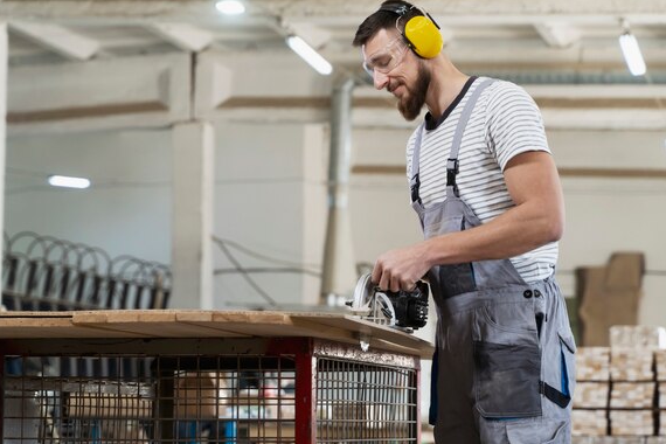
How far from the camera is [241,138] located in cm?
1629

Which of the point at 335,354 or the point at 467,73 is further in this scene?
the point at 467,73

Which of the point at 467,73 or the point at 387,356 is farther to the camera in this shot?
the point at 467,73

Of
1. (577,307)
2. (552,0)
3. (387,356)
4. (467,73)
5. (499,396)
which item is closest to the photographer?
(499,396)

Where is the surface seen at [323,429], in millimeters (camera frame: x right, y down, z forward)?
(-21, 442, 2750)

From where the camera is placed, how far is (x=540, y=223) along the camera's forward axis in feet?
8.14

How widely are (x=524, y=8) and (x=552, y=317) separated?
27.3ft

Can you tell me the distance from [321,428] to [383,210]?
15.1m

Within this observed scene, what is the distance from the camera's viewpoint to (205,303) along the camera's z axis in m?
14.2

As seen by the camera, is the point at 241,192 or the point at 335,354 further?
the point at 241,192

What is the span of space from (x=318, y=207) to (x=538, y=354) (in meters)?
13.5

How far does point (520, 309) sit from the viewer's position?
2.54 meters

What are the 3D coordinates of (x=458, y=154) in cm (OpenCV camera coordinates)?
(26, -14, 266)

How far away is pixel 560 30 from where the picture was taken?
13213 mm

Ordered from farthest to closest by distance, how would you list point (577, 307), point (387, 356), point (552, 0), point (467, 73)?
point (577, 307)
point (467, 73)
point (552, 0)
point (387, 356)

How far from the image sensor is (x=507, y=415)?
2.51 metres

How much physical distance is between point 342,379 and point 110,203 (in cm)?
1497

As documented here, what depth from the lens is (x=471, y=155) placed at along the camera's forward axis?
8.65ft

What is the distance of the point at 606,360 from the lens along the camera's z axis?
8.76 metres

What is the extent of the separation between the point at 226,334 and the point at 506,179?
66 centimetres

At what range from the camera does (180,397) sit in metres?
2.79

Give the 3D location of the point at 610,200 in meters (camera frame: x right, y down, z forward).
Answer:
(3.69, -0.29, 17.13)

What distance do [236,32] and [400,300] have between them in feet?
39.8
